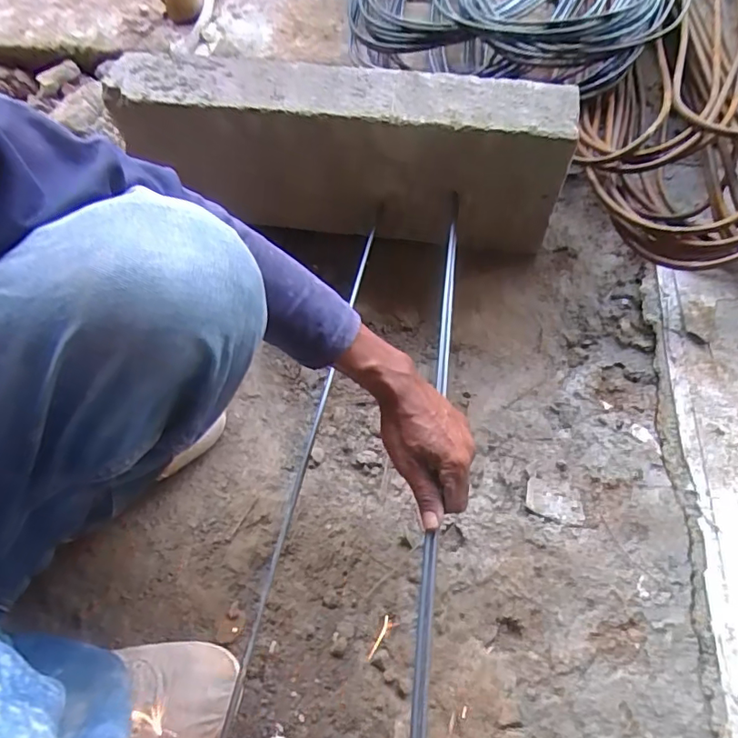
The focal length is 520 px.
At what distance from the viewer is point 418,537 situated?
0.608 meters

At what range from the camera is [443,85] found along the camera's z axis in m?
0.632

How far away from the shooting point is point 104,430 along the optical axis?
260mm

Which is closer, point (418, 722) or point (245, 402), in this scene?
point (418, 722)

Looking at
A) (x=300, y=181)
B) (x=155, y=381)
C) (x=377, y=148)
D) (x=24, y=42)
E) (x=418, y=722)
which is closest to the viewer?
(x=155, y=381)

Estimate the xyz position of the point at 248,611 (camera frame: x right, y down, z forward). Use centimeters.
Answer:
(-12.6, 25.4, 54.6)

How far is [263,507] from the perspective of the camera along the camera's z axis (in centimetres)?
59.6

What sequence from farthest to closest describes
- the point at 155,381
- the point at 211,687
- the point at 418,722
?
1. the point at 418,722
2. the point at 211,687
3. the point at 155,381

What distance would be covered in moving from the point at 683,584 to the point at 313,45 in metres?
1.071

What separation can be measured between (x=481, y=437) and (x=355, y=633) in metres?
0.268

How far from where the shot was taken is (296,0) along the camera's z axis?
1.092 metres

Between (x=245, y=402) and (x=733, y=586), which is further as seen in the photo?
(x=245, y=402)

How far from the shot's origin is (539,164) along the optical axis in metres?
0.621

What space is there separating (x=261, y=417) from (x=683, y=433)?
500 millimetres

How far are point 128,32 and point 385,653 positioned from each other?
1158 mm

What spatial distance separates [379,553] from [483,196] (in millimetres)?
457

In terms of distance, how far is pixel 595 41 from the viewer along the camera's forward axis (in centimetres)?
73.6

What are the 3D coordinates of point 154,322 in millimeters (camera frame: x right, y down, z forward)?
(-97, -21, 235)

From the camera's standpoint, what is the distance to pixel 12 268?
25.5 cm

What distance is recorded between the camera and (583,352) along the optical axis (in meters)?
0.687

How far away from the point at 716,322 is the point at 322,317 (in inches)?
20.79

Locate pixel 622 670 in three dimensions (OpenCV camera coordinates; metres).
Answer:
(0.246, 0.293, 0.507)

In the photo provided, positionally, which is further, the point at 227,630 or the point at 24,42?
the point at 24,42
